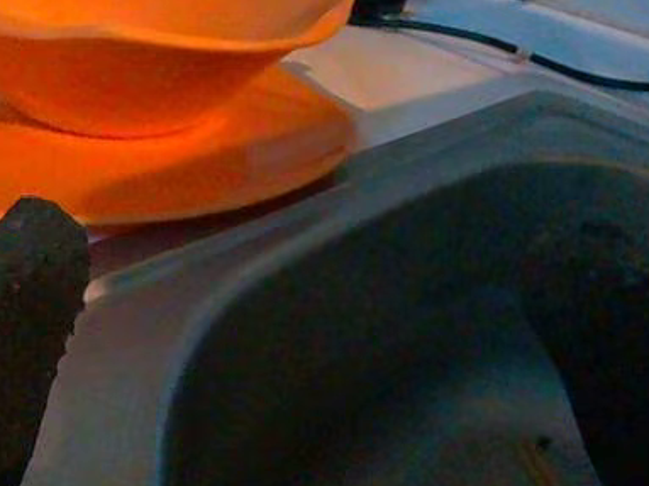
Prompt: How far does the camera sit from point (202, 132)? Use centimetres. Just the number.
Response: 27.7

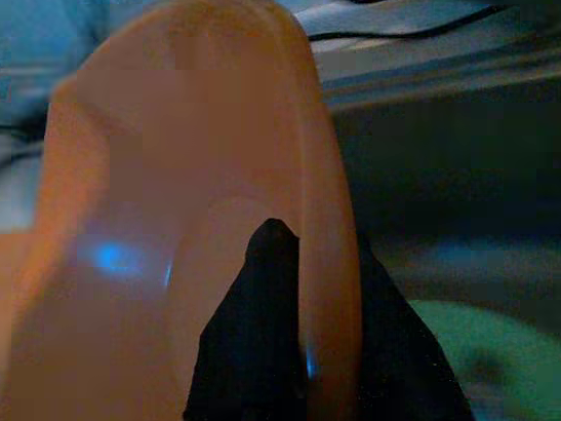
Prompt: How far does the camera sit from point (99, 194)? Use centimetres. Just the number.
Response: 20.2

